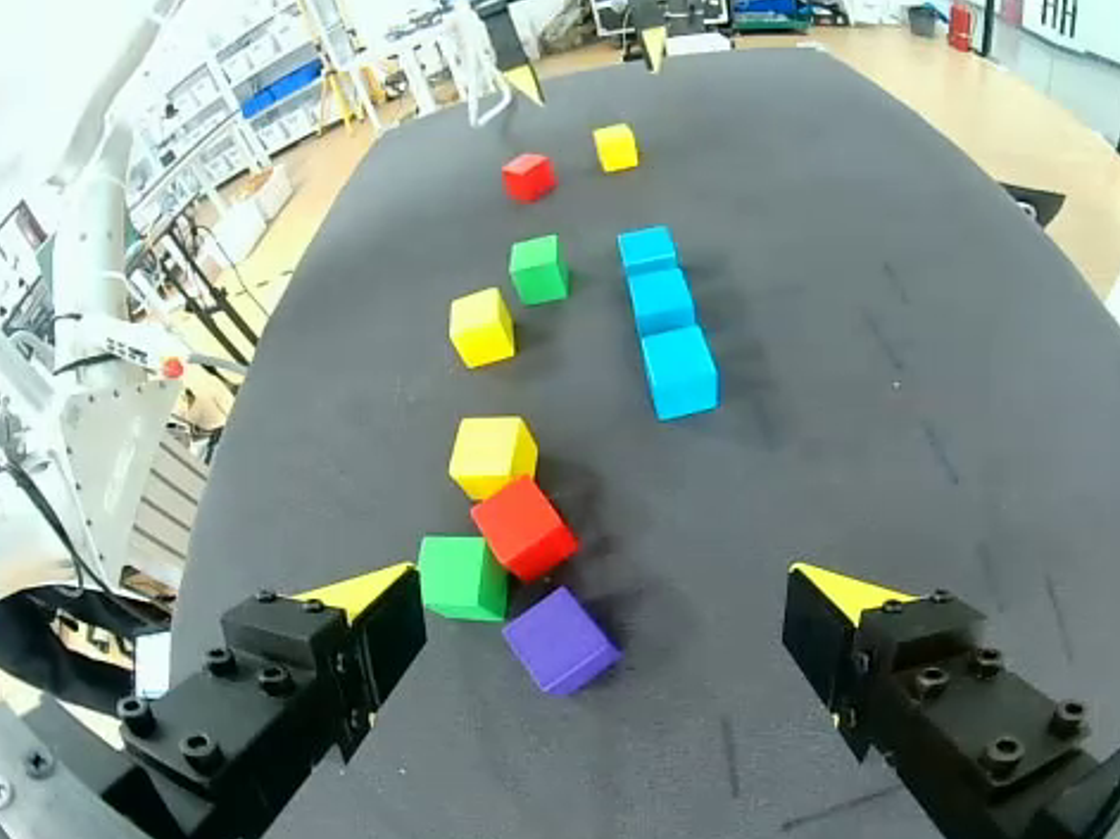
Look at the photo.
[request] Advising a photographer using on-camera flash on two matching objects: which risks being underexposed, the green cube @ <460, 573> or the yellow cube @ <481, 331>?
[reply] the yellow cube
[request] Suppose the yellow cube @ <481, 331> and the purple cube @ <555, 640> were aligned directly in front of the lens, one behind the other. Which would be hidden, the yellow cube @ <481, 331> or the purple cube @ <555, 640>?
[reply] the yellow cube
